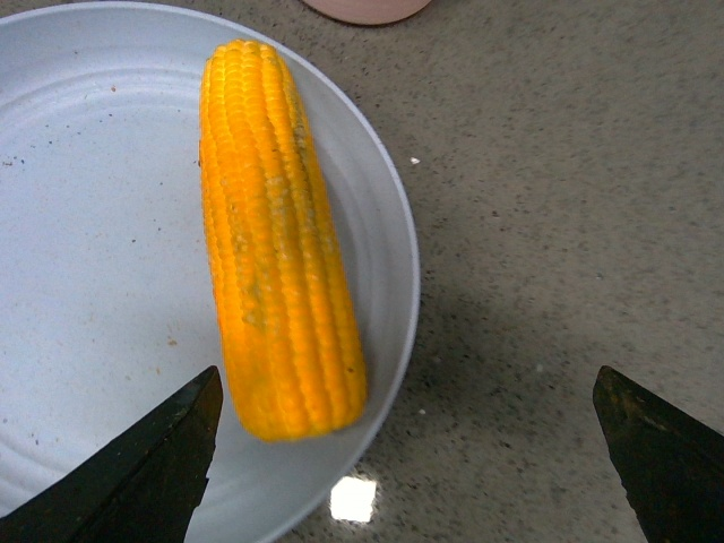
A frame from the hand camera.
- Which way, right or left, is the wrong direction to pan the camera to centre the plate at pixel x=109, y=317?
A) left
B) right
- B)
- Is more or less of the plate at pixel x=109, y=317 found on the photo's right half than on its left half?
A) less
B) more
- A)
